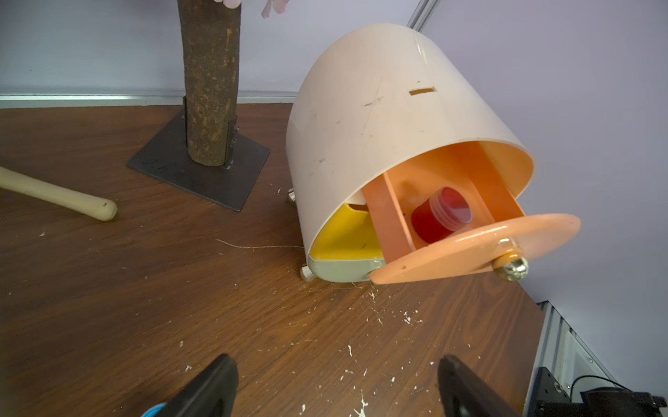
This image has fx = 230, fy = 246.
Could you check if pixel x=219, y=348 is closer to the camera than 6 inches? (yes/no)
no
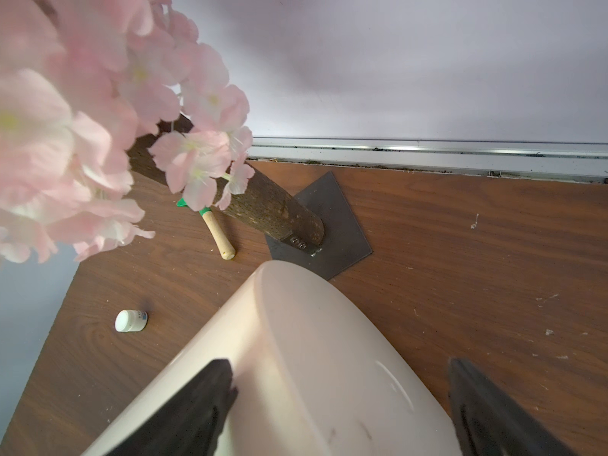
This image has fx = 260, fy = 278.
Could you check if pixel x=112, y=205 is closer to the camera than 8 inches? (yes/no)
yes
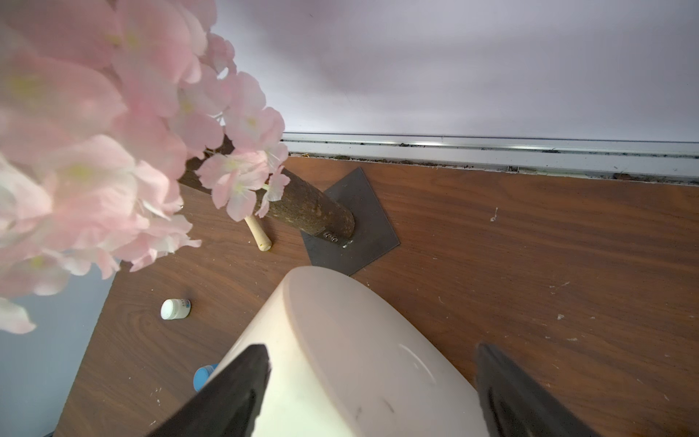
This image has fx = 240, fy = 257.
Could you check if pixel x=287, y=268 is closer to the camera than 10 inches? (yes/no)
no
